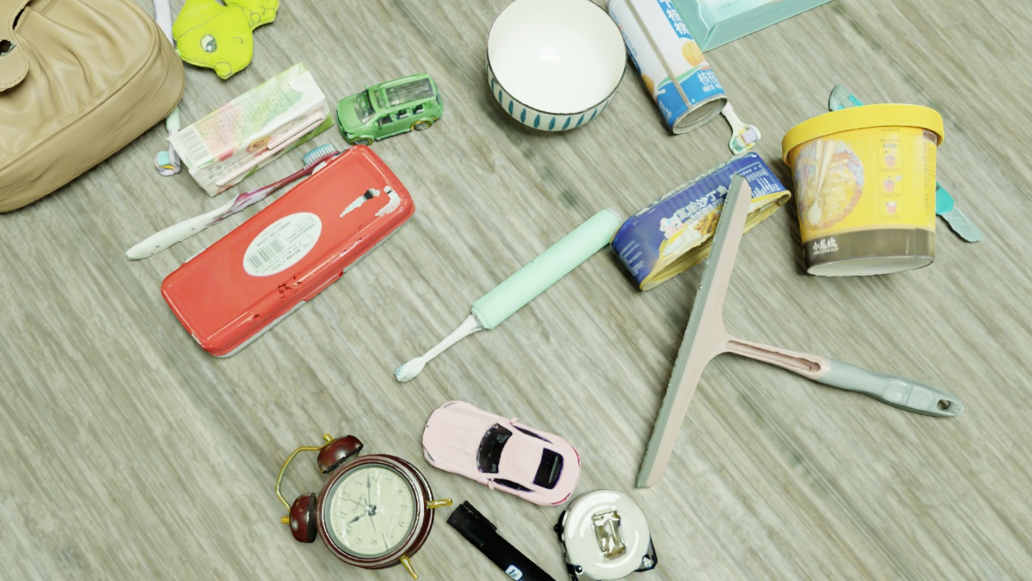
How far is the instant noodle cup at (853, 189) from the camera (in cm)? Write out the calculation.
Edges: (863, 105), (862, 275)
Physical span ≈ 13.7 cm
Span in the image = sqrt((863 - 862)^2 + (275 - 105)^2) = 170 px
Focal length ≈ 740 px
Distance = focal length * physical span / span in the image = 740 * 13.7 / 170 = 59.6 cm
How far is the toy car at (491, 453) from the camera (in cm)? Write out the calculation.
Edges: (425, 425), (578, 482)
Physical span ≈ 12.3 cm
Span in the image = sqrt((578 - 425)^2 + (482 - 425)^2) = 163 px
Distance = focal length * physical span / span in the image = 740 * 12.3 / 163 = 55.8 cm
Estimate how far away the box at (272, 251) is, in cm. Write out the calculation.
Edges: (184, 328), (398, 177)
Physical span ≈ 20.7 cm
Span in the image = sqrt((398 - 184)^2 + (328 - 177)^2) = 262 px
Distance = focal length * physical span / span in the image = 740 * 20.7 / 262 = 58.5 cm
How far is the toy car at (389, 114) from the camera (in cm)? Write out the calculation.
Edges: (337, 124), (440, 95)
Physical span ≈ 9.0 cm
Span in the image = sqrt((440 - 337)^2 + (124 - 95)^2) = 107 px
Distance = focal length * physical span / span in the image = 740 * 9.0 / 107 = 62.2 cm
